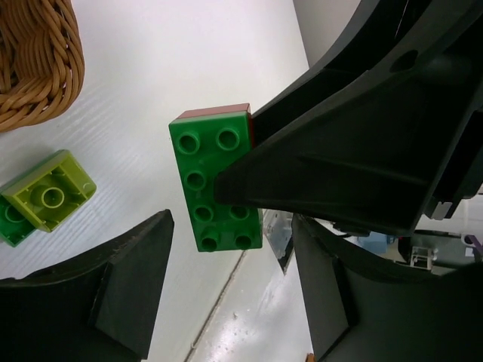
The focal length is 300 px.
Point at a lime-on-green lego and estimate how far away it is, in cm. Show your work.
Location: (47, 194)
Edges: (22, 214), (79, 165)
Size in the image = √((79 − 22)² + (214 − 165)²) = 75 px
Physical size ≈ 4.5 cm
Depth = focal length × physical size / size in the image = 300 × 4.5 / 75 = 18.0 cm
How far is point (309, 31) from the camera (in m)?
0.604
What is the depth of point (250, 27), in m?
0.419
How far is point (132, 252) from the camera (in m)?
0.098
